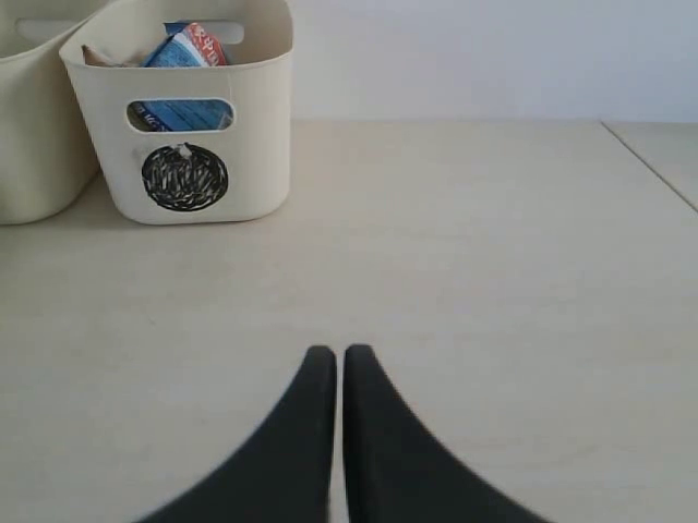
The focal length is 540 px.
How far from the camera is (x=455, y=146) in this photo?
2.017 feet

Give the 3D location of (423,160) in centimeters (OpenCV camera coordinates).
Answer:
(8.3, -8.5, 58.5)

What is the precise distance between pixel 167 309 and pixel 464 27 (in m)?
0.438

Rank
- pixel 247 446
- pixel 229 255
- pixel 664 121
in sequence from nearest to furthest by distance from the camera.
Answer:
1. pixel 247 446
2. pixel 229 255
3. pixel 664 121

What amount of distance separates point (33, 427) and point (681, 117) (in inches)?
28.91

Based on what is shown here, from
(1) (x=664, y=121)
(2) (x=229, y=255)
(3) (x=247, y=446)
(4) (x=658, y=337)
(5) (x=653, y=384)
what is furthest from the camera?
(1) (x=664, y=121)

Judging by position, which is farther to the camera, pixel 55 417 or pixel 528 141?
pixel 528 141

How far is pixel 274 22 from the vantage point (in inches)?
21.61

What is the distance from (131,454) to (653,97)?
2.182 ft

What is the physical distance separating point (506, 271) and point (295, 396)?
0.361m

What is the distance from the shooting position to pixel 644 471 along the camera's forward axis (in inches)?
11.40

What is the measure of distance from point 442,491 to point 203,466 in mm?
255

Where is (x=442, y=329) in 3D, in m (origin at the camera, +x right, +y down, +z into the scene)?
(0.066, 0.063, 0.373)

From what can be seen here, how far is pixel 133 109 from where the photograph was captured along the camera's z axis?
1.325ft

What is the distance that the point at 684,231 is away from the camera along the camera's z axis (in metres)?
0.477

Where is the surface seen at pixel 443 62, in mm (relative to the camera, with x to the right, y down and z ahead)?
(110, -203, 620)

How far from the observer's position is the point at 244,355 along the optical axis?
351 millimetres

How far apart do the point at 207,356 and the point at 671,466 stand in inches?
10.83

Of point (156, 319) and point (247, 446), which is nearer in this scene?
point (247, 446)

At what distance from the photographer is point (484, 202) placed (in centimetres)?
51.4

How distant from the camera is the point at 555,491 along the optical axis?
0.917 feet

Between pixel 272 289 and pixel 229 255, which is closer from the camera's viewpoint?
pixel 272 289

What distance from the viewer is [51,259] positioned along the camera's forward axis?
0.432m
